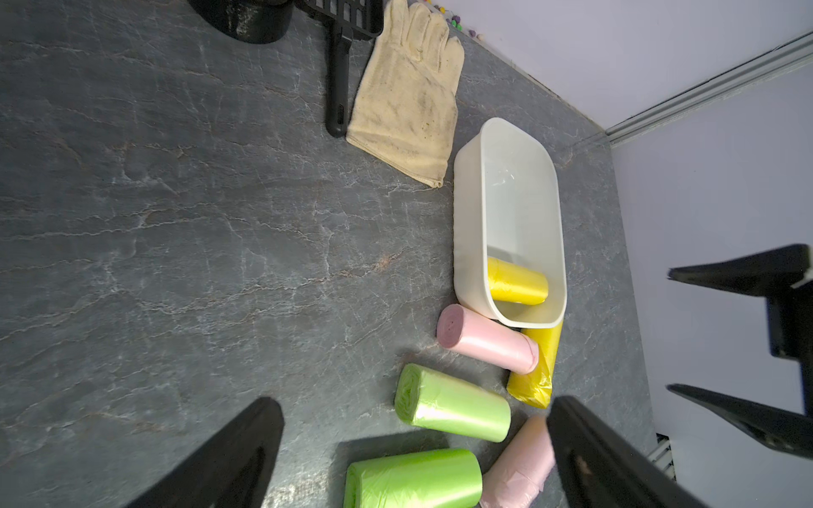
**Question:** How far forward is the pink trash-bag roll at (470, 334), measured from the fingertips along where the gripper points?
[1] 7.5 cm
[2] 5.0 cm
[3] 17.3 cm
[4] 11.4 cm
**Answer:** 3

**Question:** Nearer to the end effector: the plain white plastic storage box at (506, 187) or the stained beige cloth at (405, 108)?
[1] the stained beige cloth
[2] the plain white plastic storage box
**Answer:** 1

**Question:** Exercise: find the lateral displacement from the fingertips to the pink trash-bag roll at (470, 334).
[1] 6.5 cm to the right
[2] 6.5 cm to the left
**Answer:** 1

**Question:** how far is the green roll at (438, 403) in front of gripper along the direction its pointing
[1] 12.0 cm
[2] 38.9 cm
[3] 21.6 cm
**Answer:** 1

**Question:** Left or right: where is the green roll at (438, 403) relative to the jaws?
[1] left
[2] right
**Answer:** 2

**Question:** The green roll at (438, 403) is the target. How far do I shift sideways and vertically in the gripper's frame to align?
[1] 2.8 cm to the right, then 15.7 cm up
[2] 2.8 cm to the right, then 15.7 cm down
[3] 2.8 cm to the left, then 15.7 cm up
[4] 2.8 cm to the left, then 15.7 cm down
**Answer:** 2

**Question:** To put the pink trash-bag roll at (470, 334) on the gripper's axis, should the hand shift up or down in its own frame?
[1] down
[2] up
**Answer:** 1

